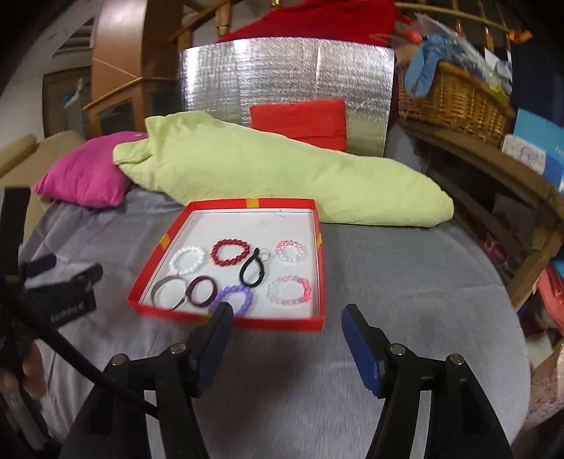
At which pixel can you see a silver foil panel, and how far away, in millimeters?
(282,77), 728 millimeters

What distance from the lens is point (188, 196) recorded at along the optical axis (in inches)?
17.33

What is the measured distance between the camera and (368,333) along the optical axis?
0.280ft

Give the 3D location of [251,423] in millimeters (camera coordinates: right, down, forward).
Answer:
(-33, 166, 156)

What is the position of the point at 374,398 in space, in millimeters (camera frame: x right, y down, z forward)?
(92, 154, 171)

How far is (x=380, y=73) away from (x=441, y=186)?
0.578 m

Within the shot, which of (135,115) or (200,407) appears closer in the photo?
(200,407)

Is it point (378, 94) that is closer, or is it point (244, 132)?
point (244, 132)

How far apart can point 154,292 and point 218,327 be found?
25.1 cm

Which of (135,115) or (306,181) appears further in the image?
(135,115)

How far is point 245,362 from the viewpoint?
0.208m

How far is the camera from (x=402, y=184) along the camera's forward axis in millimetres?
395

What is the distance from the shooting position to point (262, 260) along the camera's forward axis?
32.7 centimetres

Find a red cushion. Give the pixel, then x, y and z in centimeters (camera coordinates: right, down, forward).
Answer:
[300,119], at (5.9, -53.3, 78.5)

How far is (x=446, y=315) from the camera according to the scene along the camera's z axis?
247 mm

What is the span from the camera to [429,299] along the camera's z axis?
27.3 cm

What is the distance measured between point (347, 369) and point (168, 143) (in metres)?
0.556

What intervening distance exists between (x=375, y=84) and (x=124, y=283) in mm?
1073

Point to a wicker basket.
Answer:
[454, 95]

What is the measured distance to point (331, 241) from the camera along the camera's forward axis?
1.247 feet

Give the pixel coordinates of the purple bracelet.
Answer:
[248, 294]
